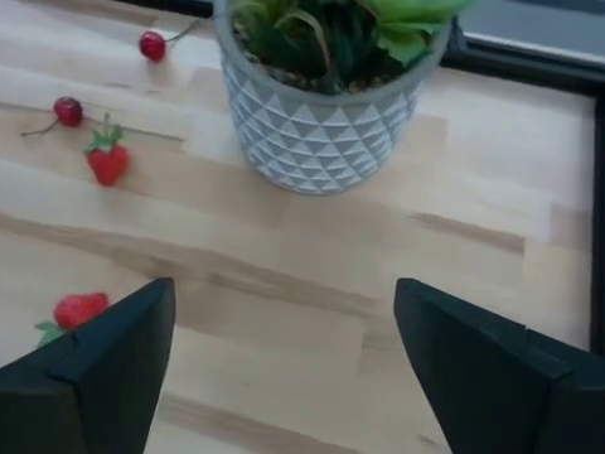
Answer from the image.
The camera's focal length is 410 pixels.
If a tool sweeps the white-potted plant leftward in the camera image, does the white-potted plant get closer to the red toy strawberry at column 106, row 157?
yes
Flicking between left and right images of a stereo camera here, which would appear to jump less: the red toy strawberry at column 106, row 157 or the white-potted plant?
the red toy strawberry
Filling the blank in 'the white-potted plant is to the ___ of the red toy strawberry at column 106, row 157', which word makes it true, left or right?
right
If depth keying removed only the more distant of the white-potted plant and the red toy strawberry at column 106, row 157, would the red toy strawberry at column 106, row 157 disappear from the picture?
yes
